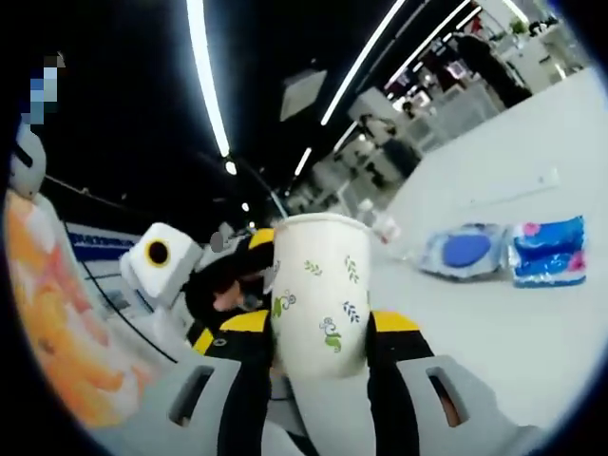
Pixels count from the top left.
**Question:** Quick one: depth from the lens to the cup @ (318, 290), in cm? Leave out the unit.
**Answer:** 9.0

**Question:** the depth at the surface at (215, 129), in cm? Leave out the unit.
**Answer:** 220.8

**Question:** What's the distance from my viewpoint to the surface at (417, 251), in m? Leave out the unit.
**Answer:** 0.442

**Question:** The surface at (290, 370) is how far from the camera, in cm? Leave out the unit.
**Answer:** 7.8

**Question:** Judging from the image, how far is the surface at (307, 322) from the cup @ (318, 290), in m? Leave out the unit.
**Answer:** 0.016

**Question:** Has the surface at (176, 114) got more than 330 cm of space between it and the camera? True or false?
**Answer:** False.

